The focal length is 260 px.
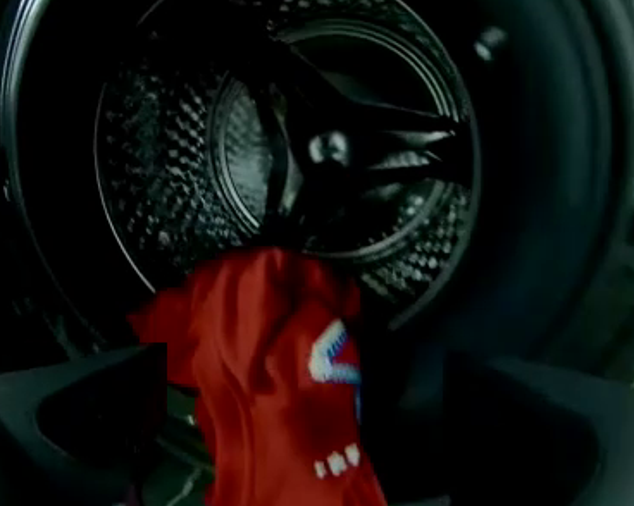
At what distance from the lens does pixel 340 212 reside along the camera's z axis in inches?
21.17

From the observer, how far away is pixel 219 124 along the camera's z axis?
50.3 cm

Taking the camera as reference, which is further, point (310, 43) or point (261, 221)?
point (261, 221)

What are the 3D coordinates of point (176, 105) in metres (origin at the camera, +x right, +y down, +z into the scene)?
(-0.256, -0.264, 0.391)

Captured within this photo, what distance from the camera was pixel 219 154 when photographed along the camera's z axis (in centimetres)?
53.4

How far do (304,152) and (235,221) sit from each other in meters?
0.218

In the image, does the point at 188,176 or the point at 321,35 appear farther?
the point at 188,176

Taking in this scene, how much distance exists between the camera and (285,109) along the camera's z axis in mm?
468

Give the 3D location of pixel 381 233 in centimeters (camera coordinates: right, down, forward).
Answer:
(13.4, -4.0, 53.3)

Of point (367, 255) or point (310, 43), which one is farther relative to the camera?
point (367, 255)

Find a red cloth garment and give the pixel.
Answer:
[269,427]

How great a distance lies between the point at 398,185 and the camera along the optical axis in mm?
483

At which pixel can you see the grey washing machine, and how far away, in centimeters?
(286, 119), 47.2 centimeters

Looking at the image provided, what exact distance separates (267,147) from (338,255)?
27.6 cm

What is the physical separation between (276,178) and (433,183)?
31.4 centimetres

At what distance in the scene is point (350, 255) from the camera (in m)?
0.556

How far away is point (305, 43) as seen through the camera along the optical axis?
1.282ft

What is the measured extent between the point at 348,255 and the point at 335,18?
0.461m

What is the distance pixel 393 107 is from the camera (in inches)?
16.20
